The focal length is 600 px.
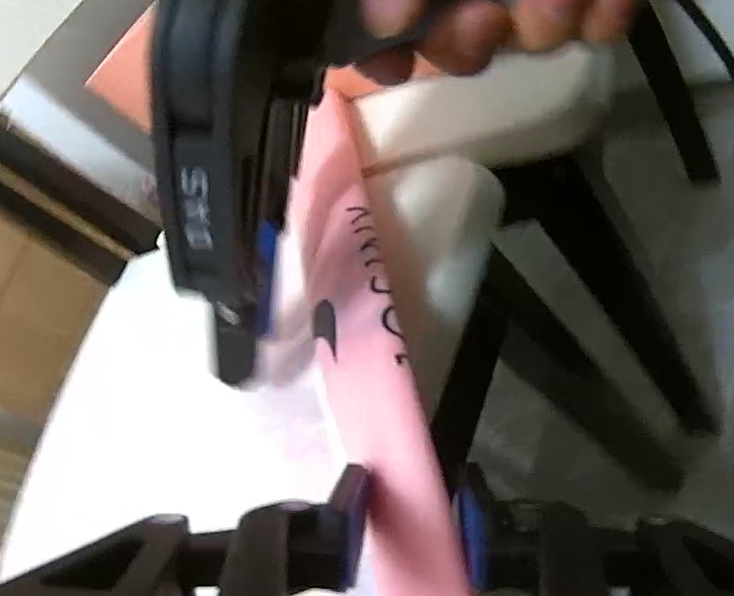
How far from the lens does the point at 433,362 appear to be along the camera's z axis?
20.4 cm

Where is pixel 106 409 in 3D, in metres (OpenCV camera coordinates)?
(-0.167, 0.068, 0.349)

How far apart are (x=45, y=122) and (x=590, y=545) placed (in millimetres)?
810

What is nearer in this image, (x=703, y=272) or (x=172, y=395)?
(x=172, y=395)

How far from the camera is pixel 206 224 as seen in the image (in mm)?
144

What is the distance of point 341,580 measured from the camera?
0.099 metres

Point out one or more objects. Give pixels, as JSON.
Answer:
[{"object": "pink shopping bag", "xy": [401, 449]}]

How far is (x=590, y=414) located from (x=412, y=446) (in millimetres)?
301

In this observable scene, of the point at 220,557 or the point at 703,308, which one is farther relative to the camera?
the point at 703,308

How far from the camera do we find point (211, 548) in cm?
9.3

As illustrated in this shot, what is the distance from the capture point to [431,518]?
0.446 feet

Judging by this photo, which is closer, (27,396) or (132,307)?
(132,307)

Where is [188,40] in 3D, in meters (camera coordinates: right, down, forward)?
(-0.037, -0.053, 0.110)

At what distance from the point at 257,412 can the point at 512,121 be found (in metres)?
0.158

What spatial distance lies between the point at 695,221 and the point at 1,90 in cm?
74.9

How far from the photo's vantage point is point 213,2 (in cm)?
10.9

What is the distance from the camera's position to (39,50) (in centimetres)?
42.8

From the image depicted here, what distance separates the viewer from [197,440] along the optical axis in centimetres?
25.7
